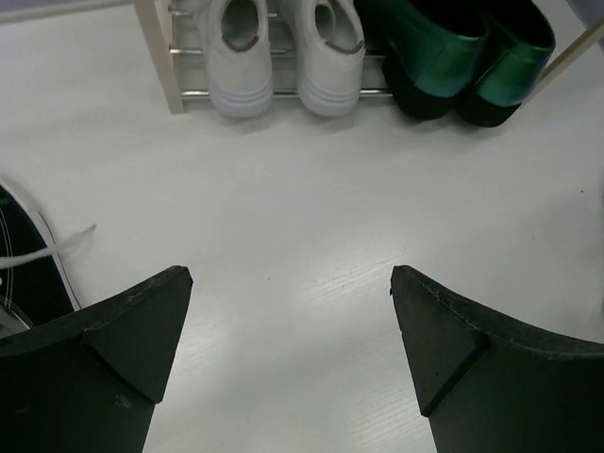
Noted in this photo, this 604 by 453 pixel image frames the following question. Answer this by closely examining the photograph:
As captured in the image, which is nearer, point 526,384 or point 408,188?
point 526,384

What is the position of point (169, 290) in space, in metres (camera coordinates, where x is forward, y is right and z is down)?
(0.128, -0.047, 0.020)

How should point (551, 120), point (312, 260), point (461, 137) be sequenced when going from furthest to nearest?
point (551, 120), point (461, 137), point (312, 260)

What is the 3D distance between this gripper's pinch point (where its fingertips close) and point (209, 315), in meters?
0.241

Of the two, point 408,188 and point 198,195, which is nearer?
point 198,195

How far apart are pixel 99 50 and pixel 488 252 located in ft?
1.704

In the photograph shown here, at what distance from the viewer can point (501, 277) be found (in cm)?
42.2

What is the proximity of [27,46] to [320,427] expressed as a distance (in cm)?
52.9

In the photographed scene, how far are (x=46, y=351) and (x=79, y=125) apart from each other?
41.6cm

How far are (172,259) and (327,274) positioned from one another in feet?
0.527

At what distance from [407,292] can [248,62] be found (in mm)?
291

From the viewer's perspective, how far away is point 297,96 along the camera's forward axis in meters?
0.427

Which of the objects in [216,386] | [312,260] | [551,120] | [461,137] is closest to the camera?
[216,386]

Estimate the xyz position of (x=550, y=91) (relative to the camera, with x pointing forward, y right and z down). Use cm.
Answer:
(52.3, 35.2, -20.2)

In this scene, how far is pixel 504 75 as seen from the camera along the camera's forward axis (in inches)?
15.08

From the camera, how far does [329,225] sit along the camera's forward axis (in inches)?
16.19

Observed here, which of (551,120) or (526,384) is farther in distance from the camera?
(551,120)

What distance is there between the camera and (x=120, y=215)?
1.249 ft

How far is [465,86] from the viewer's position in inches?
15.72

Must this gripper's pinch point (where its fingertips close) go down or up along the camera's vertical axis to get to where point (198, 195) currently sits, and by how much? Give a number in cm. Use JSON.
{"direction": "up", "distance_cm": 5.5}

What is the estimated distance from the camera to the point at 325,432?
1.139 feet

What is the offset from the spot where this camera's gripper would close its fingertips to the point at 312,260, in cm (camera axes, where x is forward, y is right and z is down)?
(24.7, 1.5, 1.4)

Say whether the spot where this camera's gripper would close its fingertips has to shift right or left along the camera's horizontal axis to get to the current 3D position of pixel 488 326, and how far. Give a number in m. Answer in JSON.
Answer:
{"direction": "right", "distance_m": 0.047}

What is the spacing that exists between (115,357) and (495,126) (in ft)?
1.577

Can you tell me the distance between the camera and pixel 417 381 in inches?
4.75

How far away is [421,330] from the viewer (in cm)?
11.5

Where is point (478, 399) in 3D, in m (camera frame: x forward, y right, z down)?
(0.078, 0.037, 0.036)
